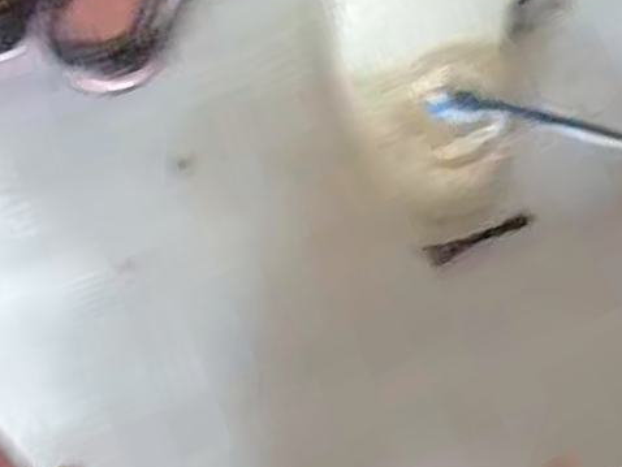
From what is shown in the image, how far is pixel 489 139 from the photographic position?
1.668 ft

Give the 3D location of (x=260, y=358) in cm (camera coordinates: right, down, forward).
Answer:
(-2.7, 6.7, 51.3)

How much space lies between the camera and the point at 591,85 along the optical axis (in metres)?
0.574

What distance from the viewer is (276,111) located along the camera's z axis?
0.548 meters

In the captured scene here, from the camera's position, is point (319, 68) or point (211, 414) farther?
point (319, 68)

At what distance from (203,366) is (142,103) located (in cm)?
15.8

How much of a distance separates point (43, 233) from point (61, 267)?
22 mm

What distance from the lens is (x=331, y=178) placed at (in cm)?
53.4

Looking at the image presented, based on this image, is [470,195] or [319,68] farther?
[319,68]

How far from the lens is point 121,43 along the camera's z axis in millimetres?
539

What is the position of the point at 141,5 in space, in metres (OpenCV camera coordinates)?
(-0.100, -0.135, 0.550)

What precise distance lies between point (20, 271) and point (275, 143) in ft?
0.509

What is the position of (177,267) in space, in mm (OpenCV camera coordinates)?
(-74, 18, 525)

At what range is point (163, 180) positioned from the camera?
1.765 feet

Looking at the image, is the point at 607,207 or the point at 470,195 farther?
the point at 607,207

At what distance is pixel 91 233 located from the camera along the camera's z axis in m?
0.528

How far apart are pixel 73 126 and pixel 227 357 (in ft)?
0.530

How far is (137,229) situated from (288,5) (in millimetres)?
177

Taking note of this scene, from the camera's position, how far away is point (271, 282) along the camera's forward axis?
1.720 feet

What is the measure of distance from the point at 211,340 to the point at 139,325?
3.9cm

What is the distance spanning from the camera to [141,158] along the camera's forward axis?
54.1 cm
